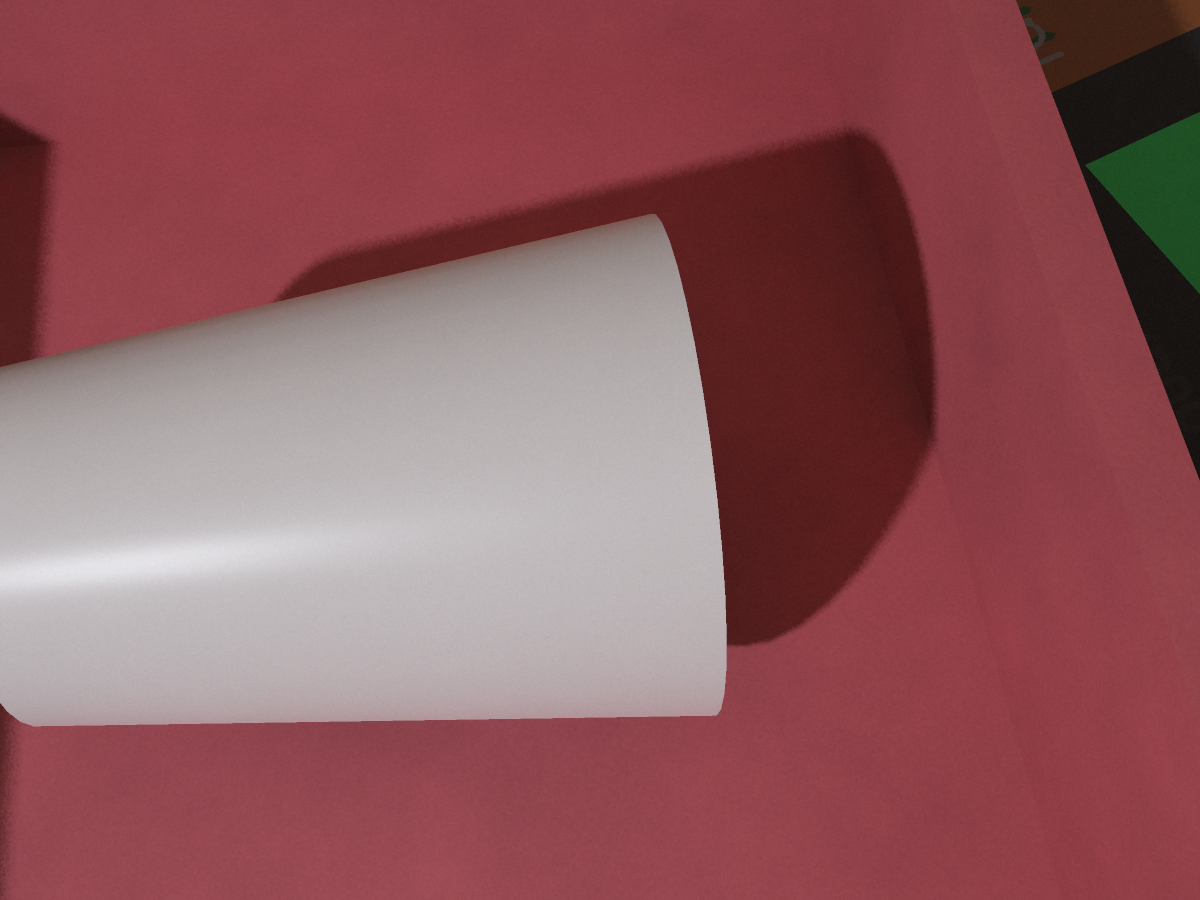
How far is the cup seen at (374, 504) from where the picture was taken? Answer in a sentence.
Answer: The distance from the camera to the cup seen at (374, 504) is 188 mm.
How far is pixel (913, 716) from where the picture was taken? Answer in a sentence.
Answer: The distance from the camera to pixel (913, 716) is 251 mm.
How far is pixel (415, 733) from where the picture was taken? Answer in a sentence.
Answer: The distance from the camera to pixel (415, 733) is 250 mm.
